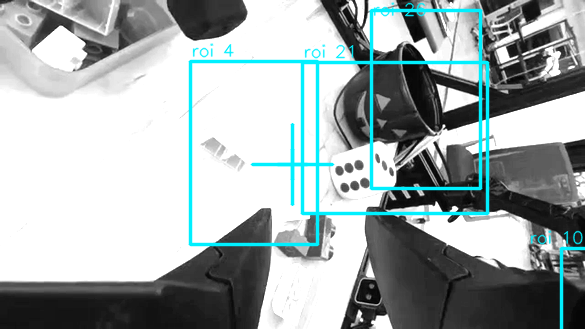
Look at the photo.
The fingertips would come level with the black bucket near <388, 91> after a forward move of 16 inches.
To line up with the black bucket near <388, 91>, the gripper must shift right.
